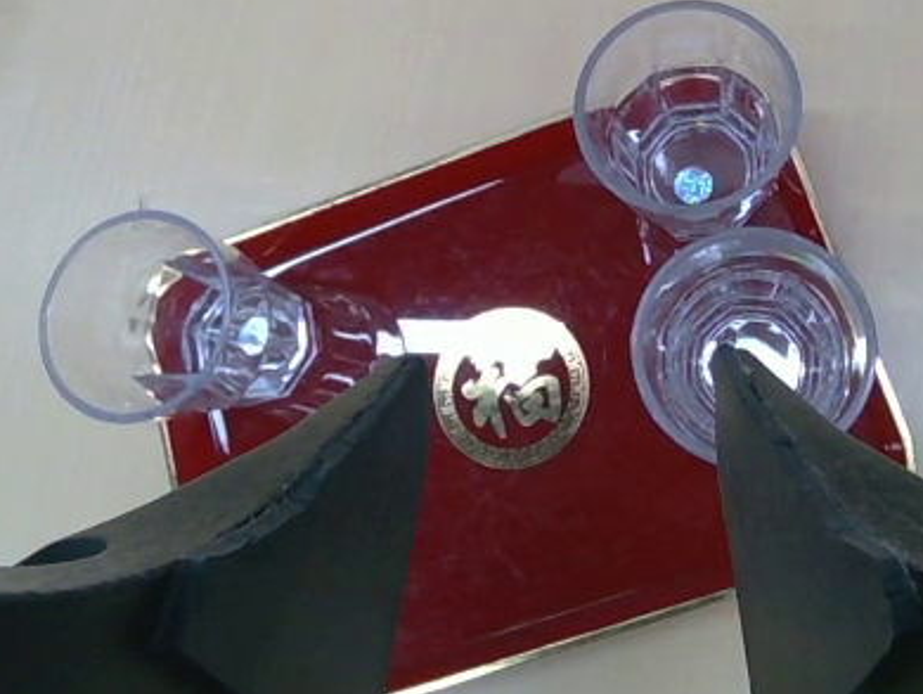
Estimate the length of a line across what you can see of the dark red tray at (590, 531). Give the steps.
Real size ~ 16.9 cm
Opposite edges: (425, 169), (591, 633)
Apparent size = sqrt((591 - 425)**2 + (633 - 169)**2) = 493 px
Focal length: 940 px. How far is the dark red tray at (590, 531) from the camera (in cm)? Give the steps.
Distance from the camera = focal length * real size / apparent size = 940 * 16.9 / 493 = 32.2 cm
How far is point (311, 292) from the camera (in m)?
0.344
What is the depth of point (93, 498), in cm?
34.5
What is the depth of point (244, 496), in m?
0.089
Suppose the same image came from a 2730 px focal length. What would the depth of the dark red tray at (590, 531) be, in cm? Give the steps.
Distance from the camera = focal length * real size / apparent size = 2730 * 16.9 / 493 = 93.6 cm
